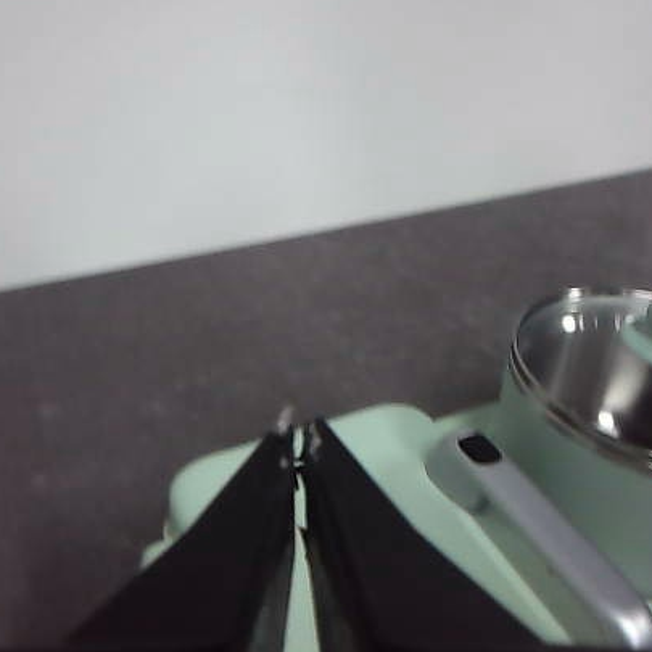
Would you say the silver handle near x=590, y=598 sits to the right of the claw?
Yes.
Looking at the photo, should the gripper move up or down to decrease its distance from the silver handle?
Down.
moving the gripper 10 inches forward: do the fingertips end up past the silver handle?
Yes.
